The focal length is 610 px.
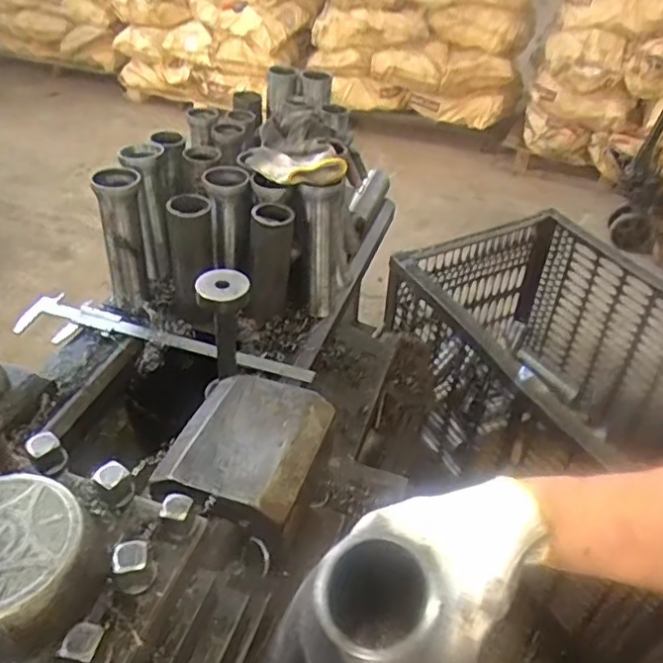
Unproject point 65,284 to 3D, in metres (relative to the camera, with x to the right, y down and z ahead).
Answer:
(-0.909, -0.161, 2.096)

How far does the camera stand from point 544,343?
1716 millimetres

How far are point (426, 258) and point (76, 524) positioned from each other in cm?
115.5

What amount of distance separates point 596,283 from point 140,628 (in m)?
1.400

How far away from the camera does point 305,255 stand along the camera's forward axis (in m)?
0.788

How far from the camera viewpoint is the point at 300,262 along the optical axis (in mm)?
807

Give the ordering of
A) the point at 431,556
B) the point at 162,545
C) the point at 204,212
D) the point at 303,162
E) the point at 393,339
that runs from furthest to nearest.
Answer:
the point at 393,339, the point at 303,162, the point at 204,212, the point at 162,545, the point at 431,556

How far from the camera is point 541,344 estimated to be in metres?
1.723

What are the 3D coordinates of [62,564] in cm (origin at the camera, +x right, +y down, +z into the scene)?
(-13.2, 11.4, 30.0)

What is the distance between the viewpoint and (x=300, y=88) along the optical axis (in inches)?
39.88

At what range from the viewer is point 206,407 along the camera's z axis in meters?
0.555

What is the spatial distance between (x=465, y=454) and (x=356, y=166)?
0.854 meters

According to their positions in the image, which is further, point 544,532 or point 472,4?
point 472,4

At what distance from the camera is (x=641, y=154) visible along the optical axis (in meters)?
2.528

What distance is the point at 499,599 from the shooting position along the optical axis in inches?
12.44

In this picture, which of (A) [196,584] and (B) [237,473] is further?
(B) [237,473]

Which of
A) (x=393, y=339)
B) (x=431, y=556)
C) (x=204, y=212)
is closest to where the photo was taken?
(x=431, y=556)

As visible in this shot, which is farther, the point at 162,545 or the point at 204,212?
the point at 204,212

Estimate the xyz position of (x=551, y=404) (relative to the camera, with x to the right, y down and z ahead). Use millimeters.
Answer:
(384, 127, 1068)

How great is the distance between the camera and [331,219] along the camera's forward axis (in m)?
0.786

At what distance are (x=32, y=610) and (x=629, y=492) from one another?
33.5 centimetres

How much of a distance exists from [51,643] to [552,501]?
28.1cm

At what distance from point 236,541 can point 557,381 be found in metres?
1.357
